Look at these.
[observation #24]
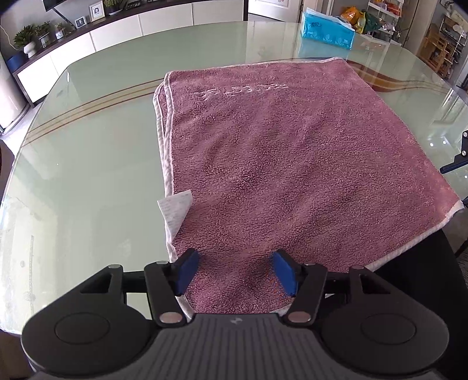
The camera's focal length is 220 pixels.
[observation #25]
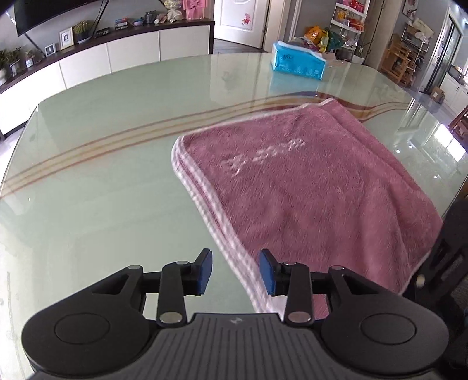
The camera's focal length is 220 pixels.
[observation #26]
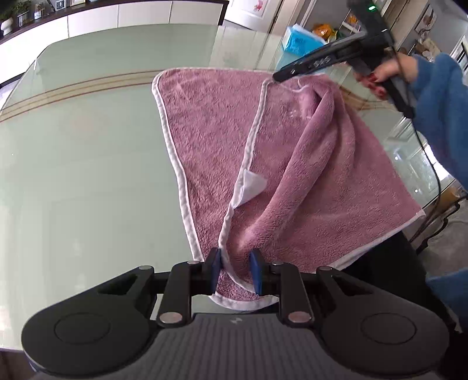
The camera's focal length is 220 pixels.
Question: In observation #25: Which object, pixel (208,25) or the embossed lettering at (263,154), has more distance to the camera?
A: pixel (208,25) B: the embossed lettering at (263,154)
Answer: A

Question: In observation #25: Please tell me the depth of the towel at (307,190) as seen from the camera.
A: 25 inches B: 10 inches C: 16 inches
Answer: B

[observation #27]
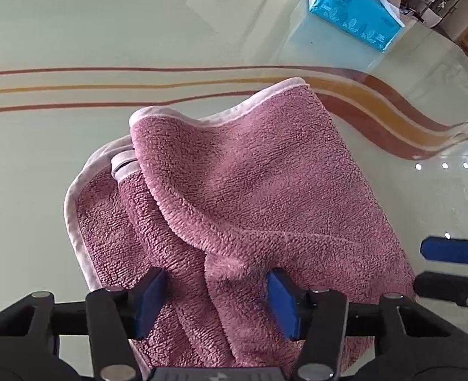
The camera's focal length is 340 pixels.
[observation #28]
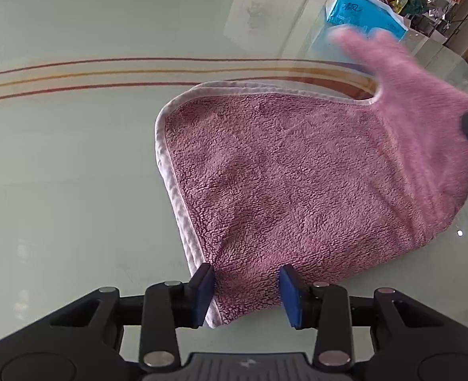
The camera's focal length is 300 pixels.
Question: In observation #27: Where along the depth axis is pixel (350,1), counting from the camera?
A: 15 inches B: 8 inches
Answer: A

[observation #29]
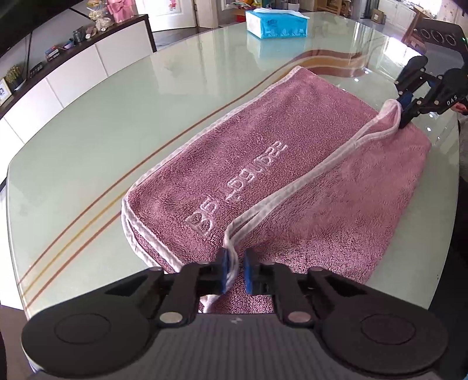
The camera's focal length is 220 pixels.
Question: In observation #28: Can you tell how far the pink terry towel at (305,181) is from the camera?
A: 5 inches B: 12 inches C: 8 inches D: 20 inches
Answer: C

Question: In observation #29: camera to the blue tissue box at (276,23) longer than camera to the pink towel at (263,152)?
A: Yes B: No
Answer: A

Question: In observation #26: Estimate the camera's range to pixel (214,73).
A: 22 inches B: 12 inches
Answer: B

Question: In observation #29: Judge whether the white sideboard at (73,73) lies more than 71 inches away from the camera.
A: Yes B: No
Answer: B

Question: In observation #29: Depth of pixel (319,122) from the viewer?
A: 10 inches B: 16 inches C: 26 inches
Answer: A

